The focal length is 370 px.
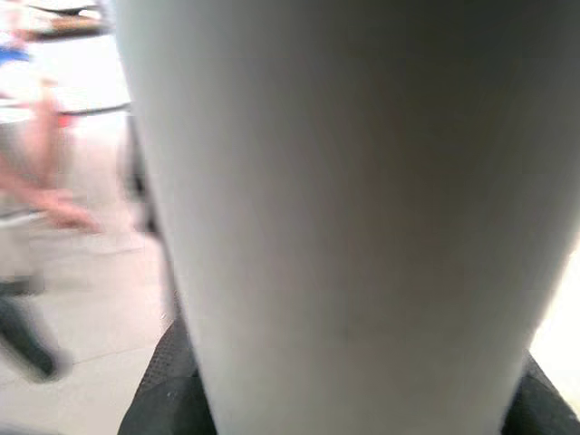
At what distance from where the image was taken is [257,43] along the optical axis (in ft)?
0.124

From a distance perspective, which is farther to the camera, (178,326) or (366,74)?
(178,326)

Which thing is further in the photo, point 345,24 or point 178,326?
point 178,326

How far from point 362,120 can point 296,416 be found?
0.048 m

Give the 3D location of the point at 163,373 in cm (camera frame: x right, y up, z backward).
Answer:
(-2.2, -2.8, -6.2)

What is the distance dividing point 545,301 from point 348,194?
37 mm

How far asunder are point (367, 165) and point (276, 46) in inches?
0.63

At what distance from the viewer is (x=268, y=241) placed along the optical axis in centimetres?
4.6

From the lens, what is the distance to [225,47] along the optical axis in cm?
3.8

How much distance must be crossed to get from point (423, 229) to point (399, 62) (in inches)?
0.75

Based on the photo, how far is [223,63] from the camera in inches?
1.53

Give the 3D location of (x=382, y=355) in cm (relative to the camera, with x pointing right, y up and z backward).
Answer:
(1.3, -2.0, -5.2)

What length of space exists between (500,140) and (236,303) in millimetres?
39

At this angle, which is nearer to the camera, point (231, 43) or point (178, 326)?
point (231, 43)

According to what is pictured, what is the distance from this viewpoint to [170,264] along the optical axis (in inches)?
2.39

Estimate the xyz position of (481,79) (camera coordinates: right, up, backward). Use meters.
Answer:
(0.020, 0.014, -0.038)

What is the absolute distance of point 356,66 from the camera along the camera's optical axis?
3.8 cm

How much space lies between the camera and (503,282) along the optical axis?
4.8 cm

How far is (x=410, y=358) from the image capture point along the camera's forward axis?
0.052 meters

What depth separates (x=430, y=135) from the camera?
4.0 centimetres
